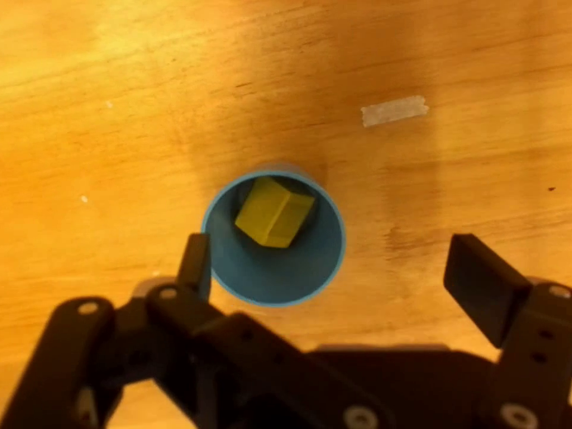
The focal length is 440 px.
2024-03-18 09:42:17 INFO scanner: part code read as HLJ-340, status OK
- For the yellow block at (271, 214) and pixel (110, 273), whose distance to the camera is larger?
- In this photo, of the yellow block at (271, 214) and pixel (110, 273), the more distant one is pixel (110, 273).
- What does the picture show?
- A black gripper is over a wooden surface with a blue cup that has a yellow block inside it, and a small strip of tape lies nearby.
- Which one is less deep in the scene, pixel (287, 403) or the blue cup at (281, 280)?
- Looking at pixel (287, 403) and the blue cup at (281, 280), what sits nearer the lens is pixel (287, 403).
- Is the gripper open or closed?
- Open
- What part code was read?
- The part code read was HLJ-340.
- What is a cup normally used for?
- Holding drinks
